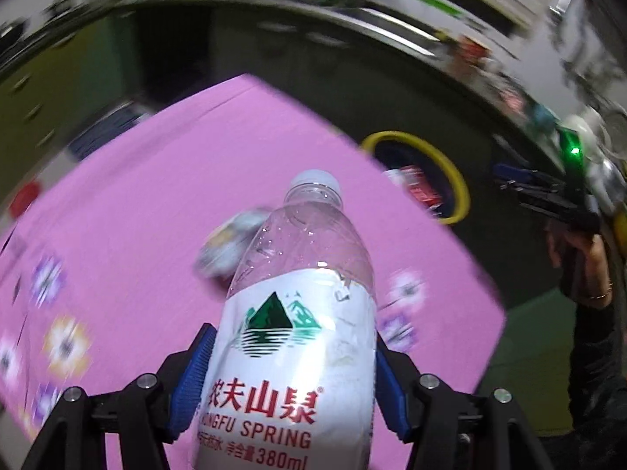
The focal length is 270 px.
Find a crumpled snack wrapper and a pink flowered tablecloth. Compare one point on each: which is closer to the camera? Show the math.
Crumpled snack wrapper: at (229, 246), depth ≈ 23.5 cm
Pink flowered tablecloth: at (150, 219), depth ≈ 27.4 cm
Comparison: 23.5 < 27.4
Answer: crumpled snack wrapper
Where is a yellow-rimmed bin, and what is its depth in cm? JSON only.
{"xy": [456, 180], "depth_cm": 46.7}
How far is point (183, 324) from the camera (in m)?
0.237
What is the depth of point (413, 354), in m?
0.254
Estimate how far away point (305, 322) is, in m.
0.084
